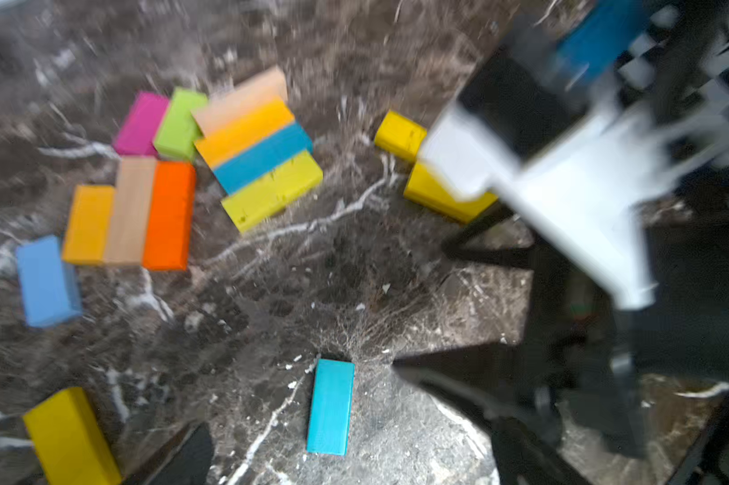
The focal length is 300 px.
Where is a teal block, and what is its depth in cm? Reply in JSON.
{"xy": [330, 405], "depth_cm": 22.5}
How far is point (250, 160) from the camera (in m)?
0.272
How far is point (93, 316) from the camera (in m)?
0.240
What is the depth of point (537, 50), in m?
0.082
